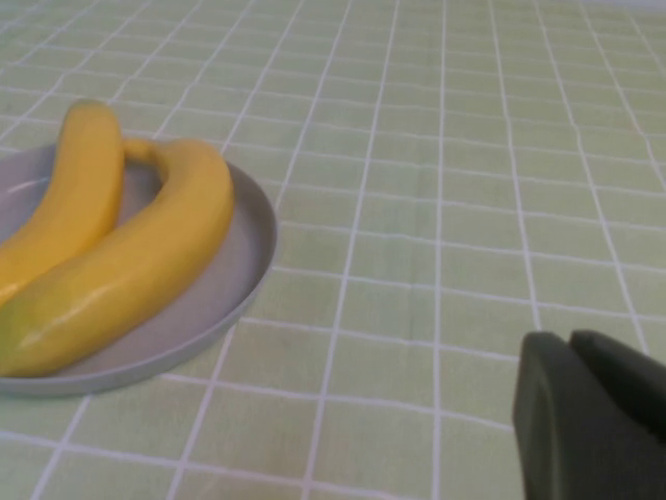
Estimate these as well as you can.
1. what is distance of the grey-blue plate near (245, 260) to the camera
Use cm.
Roughly 34.5 cm.
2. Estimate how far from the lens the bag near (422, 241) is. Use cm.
I don't see the bag anywhere in the frame.
